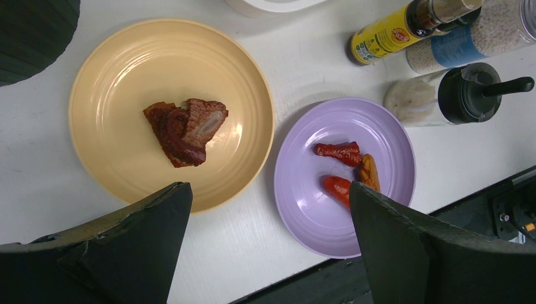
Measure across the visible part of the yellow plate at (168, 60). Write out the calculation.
Real size ~ 19.9 cm
Edges: (69, 100), (274, 127)
Size in the image = sqrt((274 - 69)**2 + (127 - 100)**2) = 207 px
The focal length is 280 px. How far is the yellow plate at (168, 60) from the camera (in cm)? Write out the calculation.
Depth = focal length * real size / size in the image = 280 * 19.9 / 207 = 26.9 cm
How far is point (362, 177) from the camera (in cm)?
35.0
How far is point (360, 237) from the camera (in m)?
0.130
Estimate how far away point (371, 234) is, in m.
0.115
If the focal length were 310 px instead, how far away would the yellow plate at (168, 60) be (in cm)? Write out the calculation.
Depth = focal length * real size / size in the image = 310 * 19.9 / 207 = 29.8 cm
